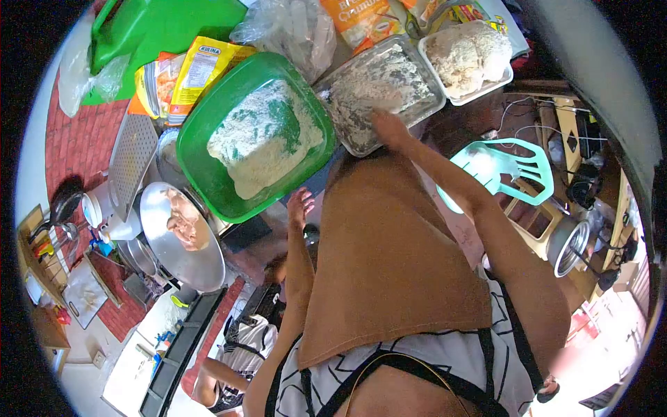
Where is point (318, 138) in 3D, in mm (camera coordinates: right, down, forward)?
(-62, -189, 512)

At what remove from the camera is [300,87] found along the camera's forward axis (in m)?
0.356

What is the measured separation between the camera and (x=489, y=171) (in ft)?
3.110

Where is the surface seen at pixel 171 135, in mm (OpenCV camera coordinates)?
(-560, -254, 491)

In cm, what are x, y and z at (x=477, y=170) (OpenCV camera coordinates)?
(72.3, -23.1, 96.2)

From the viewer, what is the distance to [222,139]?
20.43 inches

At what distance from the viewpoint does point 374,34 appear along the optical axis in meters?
0.434

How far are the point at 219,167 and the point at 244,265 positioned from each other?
61.31 inches

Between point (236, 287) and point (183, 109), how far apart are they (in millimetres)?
1789

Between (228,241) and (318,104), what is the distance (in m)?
1.728

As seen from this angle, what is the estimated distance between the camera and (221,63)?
0.339m

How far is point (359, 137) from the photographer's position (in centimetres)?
63.0

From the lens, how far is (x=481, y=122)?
1.139 meters

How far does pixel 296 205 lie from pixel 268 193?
0.155 meters

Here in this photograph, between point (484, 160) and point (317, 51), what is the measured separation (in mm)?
941

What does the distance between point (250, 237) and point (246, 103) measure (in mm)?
1446

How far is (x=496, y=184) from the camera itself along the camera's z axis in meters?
1.007

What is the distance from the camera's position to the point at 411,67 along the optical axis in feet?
1.686

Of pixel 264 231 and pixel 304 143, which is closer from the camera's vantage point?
pixel 304 143
